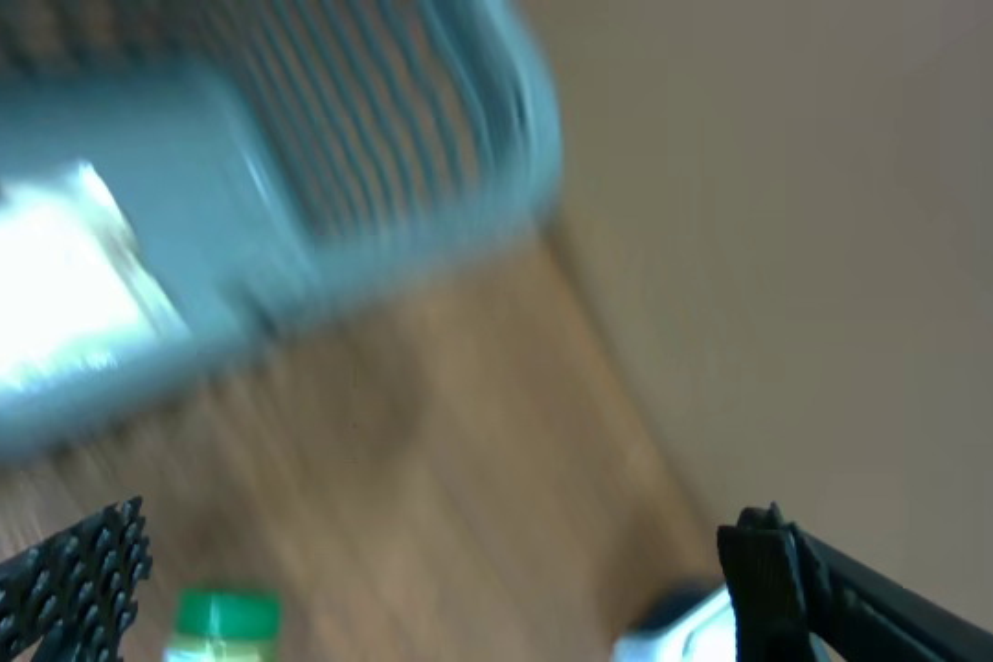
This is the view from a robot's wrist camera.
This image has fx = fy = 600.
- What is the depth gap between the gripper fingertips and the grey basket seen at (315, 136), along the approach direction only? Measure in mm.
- 356 millimeters
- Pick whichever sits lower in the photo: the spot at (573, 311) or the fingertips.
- The fingertips
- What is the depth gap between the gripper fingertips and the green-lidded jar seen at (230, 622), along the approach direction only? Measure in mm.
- 178 millimeters
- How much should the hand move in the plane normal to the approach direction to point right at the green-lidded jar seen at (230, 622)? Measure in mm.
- Left 124 millimeters and down 248 millimeters
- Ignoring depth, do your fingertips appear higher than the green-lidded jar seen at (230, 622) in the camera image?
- Yes
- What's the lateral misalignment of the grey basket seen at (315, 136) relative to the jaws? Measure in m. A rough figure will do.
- Left 0.08 meters
